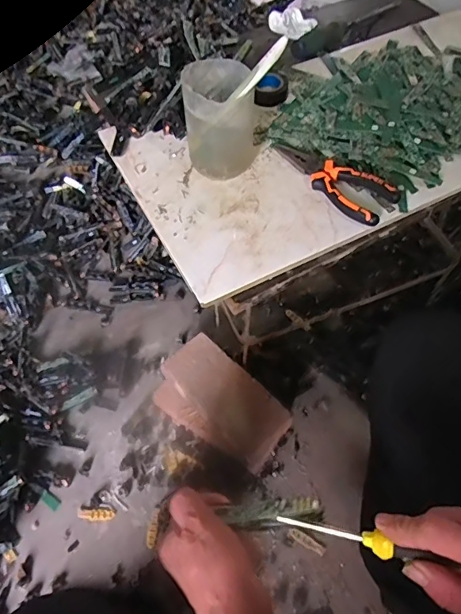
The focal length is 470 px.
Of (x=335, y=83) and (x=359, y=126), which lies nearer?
(x=359, y=126)

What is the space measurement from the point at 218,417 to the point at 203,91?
1.546ft

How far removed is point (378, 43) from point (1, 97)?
1.043m

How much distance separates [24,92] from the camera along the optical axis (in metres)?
1.302

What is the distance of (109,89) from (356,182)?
1.186 feet

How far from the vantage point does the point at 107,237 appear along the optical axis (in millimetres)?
1047

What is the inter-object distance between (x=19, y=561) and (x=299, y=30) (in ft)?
3.020

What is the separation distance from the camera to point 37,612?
298mm

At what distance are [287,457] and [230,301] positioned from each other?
436 mm

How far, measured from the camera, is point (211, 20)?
1.391m

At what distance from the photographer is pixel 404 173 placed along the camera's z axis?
0.549 m

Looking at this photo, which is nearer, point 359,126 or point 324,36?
point 359,126

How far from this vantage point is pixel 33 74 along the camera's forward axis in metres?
1.352

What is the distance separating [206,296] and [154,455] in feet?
1.477

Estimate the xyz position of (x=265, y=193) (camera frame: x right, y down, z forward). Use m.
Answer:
(0.040, -0.131, 0.542)

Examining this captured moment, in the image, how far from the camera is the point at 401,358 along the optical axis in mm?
458

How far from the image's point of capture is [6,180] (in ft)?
3.765

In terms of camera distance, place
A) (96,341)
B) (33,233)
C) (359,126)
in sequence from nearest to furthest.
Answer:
1. (359,126)
2. (96,341)
3. (33,233)

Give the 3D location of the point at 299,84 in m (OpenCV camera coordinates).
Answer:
(0.094, -0.304, 0.643)

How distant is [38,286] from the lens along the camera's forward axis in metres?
0.956

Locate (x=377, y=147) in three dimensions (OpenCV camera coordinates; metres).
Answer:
(0.171, -0.186, 0.549)

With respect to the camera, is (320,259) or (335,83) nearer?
(320,259)

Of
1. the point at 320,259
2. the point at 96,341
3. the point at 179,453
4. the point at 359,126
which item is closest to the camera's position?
the point at 320,259
